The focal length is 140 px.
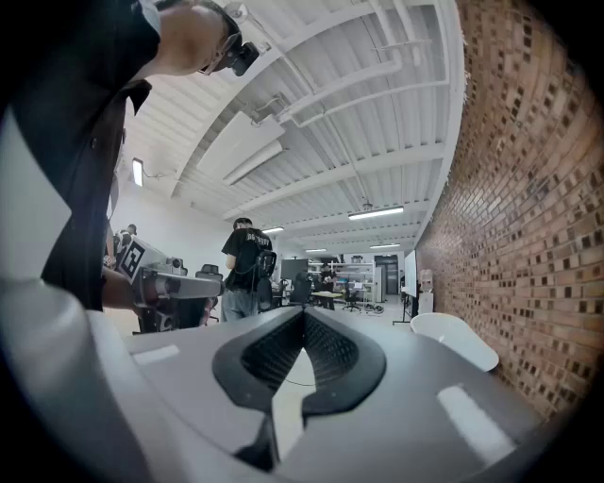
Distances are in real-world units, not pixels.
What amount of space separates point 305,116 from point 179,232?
406.0 centimetres

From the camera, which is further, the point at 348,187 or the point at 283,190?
the point at 283,190

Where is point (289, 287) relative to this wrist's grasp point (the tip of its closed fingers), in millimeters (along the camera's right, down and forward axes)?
(-460, 1333, 3715)

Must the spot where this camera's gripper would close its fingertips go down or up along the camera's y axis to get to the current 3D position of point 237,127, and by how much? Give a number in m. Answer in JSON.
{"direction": "up", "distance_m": 1.258}

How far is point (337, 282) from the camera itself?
4.447 meters

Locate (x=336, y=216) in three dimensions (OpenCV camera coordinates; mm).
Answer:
(833, -575, 3841)

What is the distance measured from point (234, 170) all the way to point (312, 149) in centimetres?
128.0

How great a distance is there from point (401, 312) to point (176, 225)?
669.4 cm

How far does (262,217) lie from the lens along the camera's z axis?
4.310 meters

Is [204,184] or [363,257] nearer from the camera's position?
[204,184]

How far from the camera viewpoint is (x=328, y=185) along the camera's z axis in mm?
2620

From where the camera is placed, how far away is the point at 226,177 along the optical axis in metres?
2.213

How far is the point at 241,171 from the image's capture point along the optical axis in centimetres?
199.7

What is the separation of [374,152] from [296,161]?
1197 mm

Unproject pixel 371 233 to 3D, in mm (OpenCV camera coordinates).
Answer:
(2030, -122, 4213)

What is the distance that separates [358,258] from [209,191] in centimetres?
471.4

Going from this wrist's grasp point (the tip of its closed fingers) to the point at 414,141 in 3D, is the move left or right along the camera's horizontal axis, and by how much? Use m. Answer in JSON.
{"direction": "right", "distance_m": 1.473}

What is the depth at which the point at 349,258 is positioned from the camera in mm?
4706

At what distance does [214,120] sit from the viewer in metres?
1.244

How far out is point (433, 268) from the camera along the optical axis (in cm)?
232.4

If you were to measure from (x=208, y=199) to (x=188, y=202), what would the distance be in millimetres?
764

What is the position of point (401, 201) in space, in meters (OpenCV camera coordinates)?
(2.164, -0.818, 2.839)

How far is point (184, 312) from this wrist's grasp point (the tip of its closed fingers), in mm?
182

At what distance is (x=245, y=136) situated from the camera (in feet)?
4.488

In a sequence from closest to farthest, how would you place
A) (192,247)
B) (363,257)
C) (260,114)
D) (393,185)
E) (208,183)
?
1. (260,114)
2. (393,185)
3. (208,183)
4. (192,247)
5. (363,257)

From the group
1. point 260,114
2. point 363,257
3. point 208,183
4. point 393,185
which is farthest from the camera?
point 363,257

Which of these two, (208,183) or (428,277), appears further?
(208,183)
